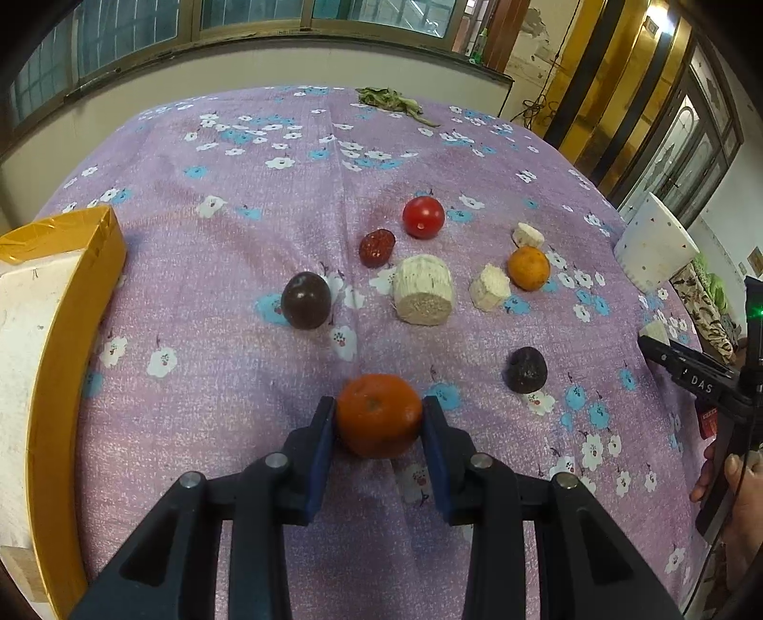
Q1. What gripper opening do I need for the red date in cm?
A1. 2.0

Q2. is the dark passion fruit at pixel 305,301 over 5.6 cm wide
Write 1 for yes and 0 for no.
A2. 0

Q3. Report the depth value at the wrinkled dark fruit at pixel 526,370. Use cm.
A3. 13.9

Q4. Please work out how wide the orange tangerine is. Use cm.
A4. 3.3

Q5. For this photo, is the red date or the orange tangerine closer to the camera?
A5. orange tangerine

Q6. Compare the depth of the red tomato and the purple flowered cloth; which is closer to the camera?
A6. purple flowered cloth

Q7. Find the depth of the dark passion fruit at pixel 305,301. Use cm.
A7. 13.5

